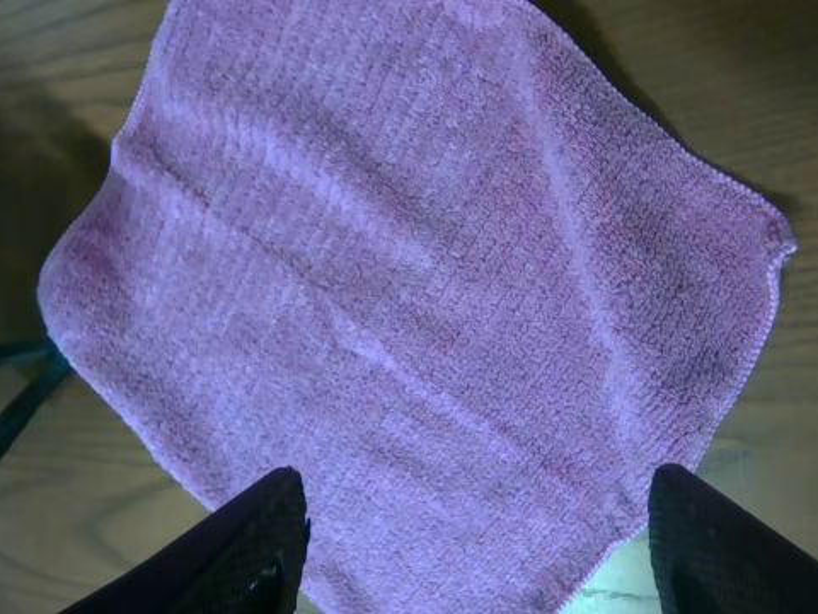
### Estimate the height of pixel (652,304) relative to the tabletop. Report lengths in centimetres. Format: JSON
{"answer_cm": 0.0}

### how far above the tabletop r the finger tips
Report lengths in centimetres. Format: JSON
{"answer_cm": 13.9}

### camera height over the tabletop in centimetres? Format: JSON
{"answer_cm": 22.2}

